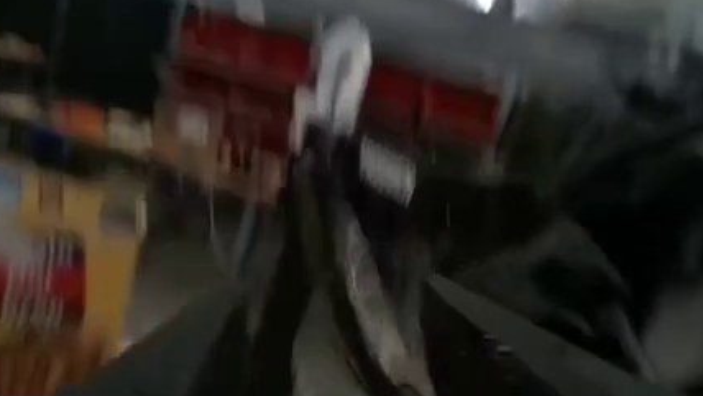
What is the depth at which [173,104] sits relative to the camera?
4150mm

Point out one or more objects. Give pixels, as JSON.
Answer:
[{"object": "spoon", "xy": [372, 303]}]

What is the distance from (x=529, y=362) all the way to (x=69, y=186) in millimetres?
556

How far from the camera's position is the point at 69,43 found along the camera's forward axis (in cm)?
393.5

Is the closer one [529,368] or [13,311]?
[529,368]

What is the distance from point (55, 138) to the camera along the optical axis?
285.8cm

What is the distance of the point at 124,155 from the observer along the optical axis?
2.748 metres

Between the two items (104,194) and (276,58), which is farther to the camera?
(276,58)

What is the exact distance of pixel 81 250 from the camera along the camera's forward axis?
54.6 centimetres

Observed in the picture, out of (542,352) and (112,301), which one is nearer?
(542,352)

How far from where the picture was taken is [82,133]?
9.131 ft

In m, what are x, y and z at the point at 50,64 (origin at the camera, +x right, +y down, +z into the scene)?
(-2.341, -1.038, 3.919)

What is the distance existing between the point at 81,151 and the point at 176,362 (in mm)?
3241

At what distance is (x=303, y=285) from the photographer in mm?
612

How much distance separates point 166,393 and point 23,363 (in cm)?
62.9

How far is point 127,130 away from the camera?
117.57 inches

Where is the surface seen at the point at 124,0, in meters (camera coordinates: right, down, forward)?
(-1.779, -1.544, 4.018)

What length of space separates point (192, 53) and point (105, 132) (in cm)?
149.0
